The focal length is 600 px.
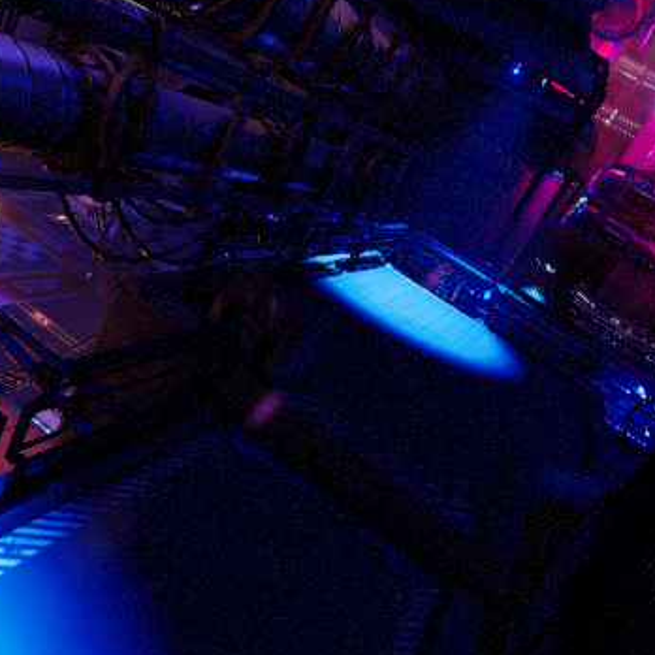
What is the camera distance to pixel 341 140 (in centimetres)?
1748

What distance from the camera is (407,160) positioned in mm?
19208

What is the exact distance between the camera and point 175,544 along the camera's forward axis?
5439 millimetres

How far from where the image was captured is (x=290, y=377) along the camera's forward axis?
7.57 m

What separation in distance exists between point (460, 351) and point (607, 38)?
123 ft

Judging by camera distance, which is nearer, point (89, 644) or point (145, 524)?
point (89, 644)

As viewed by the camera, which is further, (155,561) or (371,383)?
(371,383)

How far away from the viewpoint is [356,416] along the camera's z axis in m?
7.79

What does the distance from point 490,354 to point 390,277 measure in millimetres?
3389

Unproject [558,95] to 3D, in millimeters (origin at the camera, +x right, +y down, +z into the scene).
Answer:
(5151, -5147, 13105)

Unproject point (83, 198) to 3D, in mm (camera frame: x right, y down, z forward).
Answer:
(-19308, -10296, 49667)

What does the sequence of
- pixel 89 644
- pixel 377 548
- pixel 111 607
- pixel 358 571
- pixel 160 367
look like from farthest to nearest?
pixel 160 367
pixel 377 548
pixel 358 571
pixel 111 607
pixel 89 644

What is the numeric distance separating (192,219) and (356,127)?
4632mm

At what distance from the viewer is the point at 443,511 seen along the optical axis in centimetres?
678

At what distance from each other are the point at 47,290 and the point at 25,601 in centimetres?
3332

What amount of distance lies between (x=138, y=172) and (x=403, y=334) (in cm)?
569

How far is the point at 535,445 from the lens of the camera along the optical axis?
32.9ft

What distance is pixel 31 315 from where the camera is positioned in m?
31.8

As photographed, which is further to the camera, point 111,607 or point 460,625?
point 460,625

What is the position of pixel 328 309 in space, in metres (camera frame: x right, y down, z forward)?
(0.06, -0.32, 10.94)

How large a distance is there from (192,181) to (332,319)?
4.20 meters

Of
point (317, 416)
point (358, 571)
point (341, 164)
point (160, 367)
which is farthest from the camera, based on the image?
point (341, 164)

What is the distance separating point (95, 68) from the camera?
820cm
